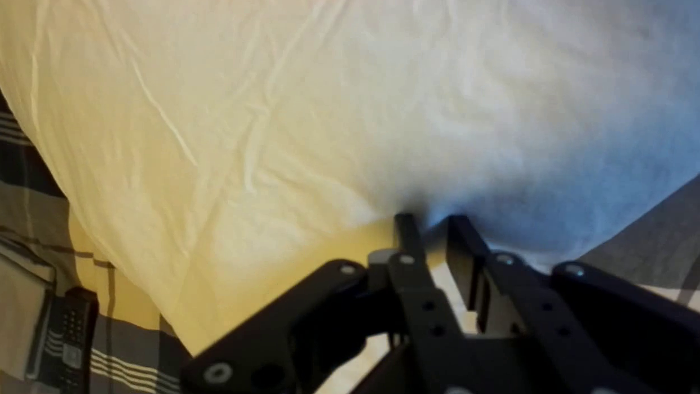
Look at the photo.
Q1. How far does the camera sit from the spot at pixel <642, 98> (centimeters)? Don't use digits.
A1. Fourteen centimetres

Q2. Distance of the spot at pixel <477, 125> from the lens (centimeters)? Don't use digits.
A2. Fifteen centimetres

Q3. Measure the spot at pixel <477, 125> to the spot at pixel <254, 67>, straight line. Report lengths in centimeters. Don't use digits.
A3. Nine centimetres

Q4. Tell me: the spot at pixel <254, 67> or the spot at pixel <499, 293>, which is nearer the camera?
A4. The spot at pixel <499, 293>

